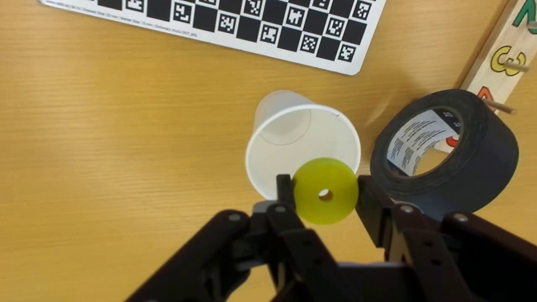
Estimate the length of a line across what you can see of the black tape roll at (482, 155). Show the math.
Physical size ≈ 12.4 cm
Opposite edges: (399, 112), (489, 202)
Size in the image = √((489 - 399)² + (202 - 112)²) = 127 px
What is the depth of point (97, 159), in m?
0.329
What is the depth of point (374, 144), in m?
0.362
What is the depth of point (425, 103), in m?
0.319
